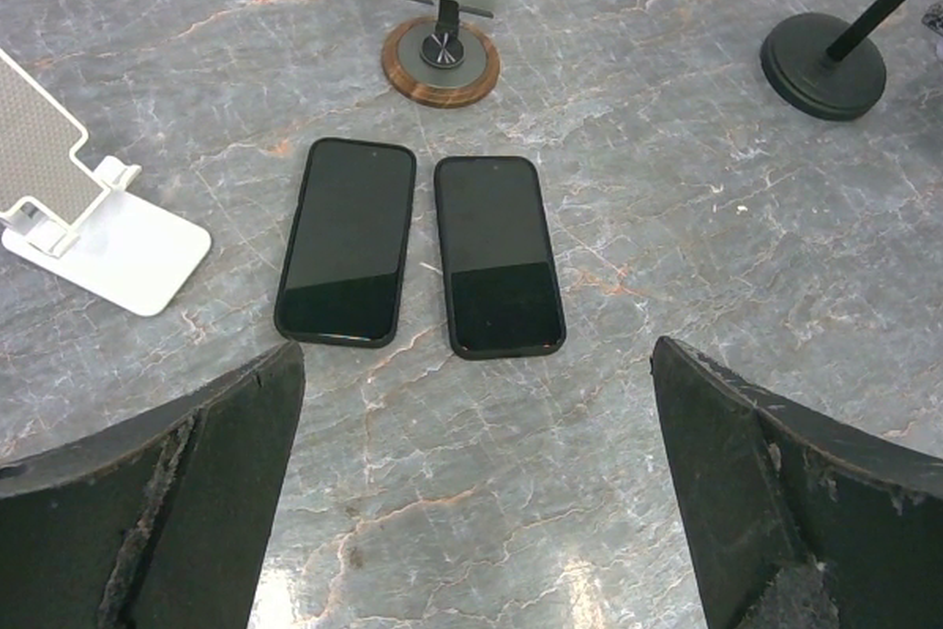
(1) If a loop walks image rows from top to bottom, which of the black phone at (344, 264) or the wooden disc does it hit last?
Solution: The black phone
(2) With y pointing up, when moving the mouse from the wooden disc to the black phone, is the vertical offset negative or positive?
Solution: Negative
